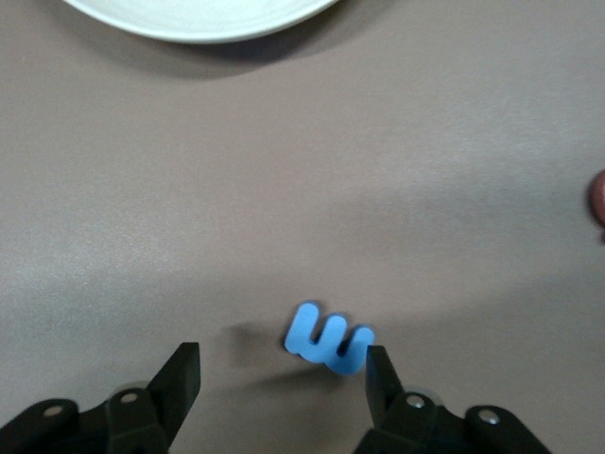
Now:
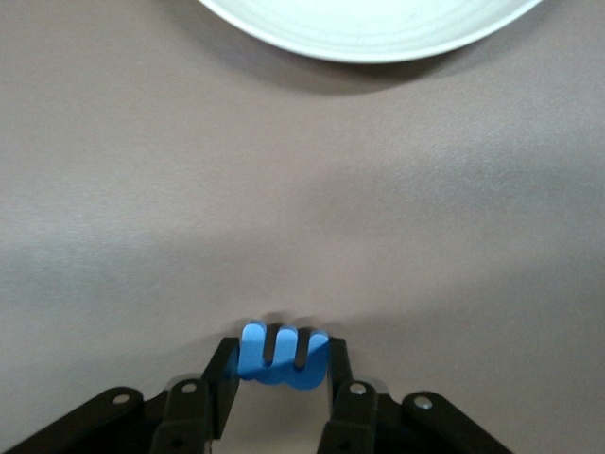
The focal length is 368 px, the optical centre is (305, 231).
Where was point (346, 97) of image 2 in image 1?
[214, 81]
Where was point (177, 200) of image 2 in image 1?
[59, 184]
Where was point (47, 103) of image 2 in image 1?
out of view
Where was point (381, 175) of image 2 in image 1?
[250, 150]
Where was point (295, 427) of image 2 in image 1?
hidden
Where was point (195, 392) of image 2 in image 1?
on the gripper
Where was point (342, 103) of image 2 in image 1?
[211, 86]
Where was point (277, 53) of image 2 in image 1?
[149, 44]
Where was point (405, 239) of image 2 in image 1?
[276, 210]
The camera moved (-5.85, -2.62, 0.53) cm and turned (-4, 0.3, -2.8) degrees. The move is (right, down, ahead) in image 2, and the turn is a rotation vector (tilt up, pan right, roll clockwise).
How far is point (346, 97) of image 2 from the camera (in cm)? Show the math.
Match in image 1: (214, 81)
Lens distortion: small
With the camera's turn undone = (214, 81) rotated by (4, -0.3, 2.8) degrees = (217, 45)
Shift in x = 217 - 346 = -129 px
Pixels from centre = 217 - 305 = -88 px
Depth = (focal length * move right - pixels from centre * move ahead) / shift = (368 * (-5.85) - (-88) * 0.53) / (-129) = (-2152.8 - (-46.64)) / (-129) = -2106.16 / (-129) = 16.3 cm
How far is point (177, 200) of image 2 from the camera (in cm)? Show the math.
Match in image 1: (59, 184)
Lens distortion: small
With the camera's turn undone = (59, 184) rotated by (4, -0.3, 2.8) degrees = (56, 145)
Shift in x = 56 - 177 = -121 px
Pixels from centre = 56 - 305 = -249 px
Depth = (focal length * move right - pixels from centre * move ahead) / shift = (368 * (-5.85) - (-249) * 0.53) / (-121) = (-2152.8 - (-131.97)) / (-121) = -2020.83 / (-121) = 16.7 cm
